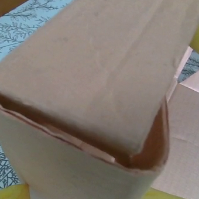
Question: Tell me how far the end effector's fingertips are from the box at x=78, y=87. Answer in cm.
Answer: Around 6.2 centimeters

